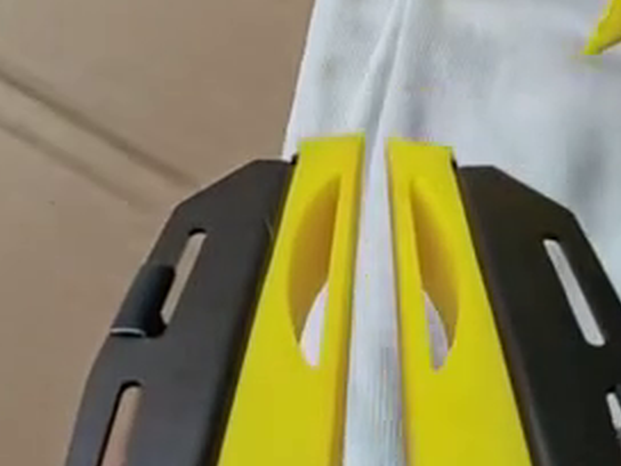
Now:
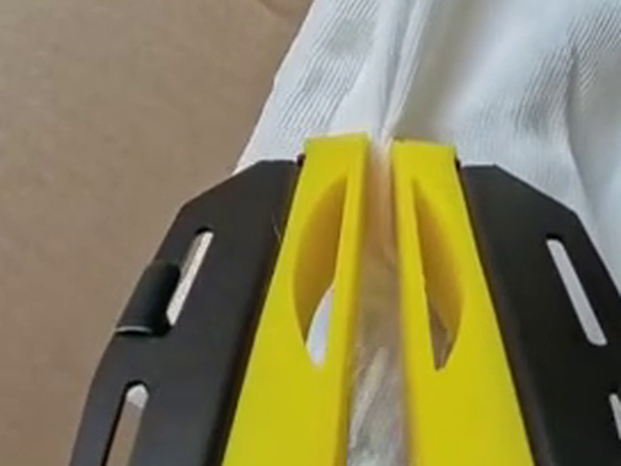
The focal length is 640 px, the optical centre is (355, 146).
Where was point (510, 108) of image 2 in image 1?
hidden
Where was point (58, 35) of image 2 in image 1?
[2, 292]
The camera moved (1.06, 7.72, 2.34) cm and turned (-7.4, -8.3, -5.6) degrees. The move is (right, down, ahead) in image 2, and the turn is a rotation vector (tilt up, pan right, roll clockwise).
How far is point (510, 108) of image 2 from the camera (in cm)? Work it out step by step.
Match in image 1: hidden, so can't triangulate
Estimated depth ≈ 28.2 cm
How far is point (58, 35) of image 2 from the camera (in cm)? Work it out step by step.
Match in image 1: (2, 292)
Lens distortion: too large to triangulate
Estimated depth ≈ 31.1 cm
